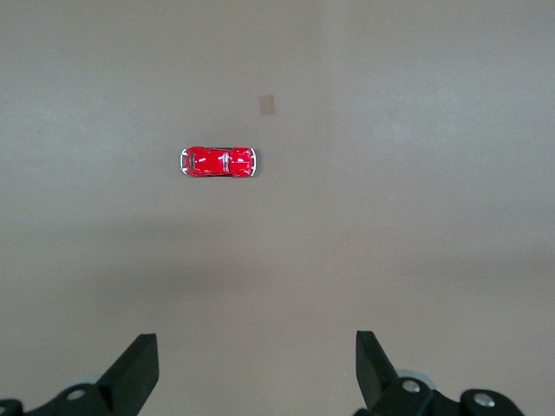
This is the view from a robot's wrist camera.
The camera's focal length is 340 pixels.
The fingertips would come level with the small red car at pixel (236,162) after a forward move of 355 millimetres.
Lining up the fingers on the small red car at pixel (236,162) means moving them 57 millimetres left and 106 millimetres up.
